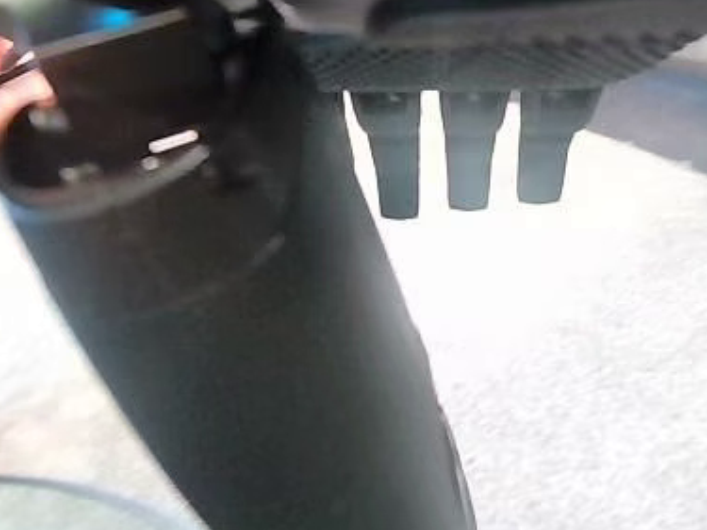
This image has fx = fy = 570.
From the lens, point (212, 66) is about 6.1 cm away.
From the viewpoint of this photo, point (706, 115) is 75.8 cm away.
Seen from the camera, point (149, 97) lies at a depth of 6.3 cm.
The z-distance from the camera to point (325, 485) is 7.9 cm.
